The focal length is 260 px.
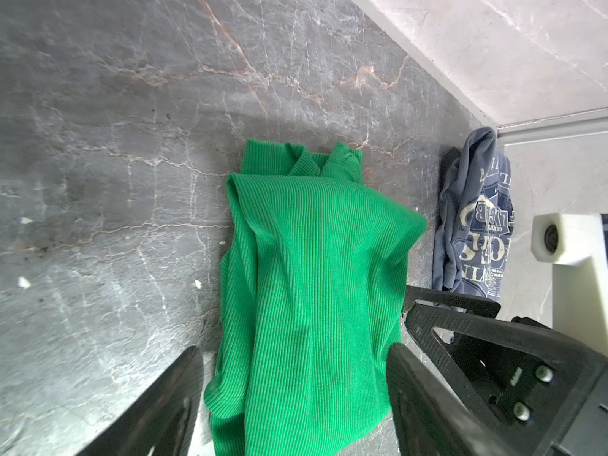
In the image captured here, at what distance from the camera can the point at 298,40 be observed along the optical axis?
7.40 inches

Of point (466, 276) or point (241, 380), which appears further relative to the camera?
point (466, 276)

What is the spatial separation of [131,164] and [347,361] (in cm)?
16.0

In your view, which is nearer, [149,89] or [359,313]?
[149,89]

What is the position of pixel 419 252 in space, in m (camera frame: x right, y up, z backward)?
(0.146, -0.029, -0.331)

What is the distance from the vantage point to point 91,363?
121 mm

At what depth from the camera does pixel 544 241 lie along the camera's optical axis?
0.18m

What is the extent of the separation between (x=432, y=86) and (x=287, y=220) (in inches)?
12.05

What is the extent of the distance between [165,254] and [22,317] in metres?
0.06

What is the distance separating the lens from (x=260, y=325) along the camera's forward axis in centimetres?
14.1

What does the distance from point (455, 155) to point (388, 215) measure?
25.0 centimetres

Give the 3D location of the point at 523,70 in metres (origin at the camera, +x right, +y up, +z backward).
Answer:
(0.316, 0.213, -0.373)

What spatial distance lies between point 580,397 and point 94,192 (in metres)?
0.24

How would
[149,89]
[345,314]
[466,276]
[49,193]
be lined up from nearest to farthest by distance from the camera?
[49,193], [149,89], [345,314], [466,276]

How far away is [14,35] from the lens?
0.10 meters

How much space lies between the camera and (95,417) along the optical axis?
0.12m

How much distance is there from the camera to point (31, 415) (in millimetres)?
109

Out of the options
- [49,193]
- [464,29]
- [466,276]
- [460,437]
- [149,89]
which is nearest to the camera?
[460,437]

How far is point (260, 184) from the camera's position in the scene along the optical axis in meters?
0.14

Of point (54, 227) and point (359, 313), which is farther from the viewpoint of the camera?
point (359, 313)

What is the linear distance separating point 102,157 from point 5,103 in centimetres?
3.5

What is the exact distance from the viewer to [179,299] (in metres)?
0.14

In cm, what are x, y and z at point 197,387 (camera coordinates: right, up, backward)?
(-3.6, -5.0, -8.6)
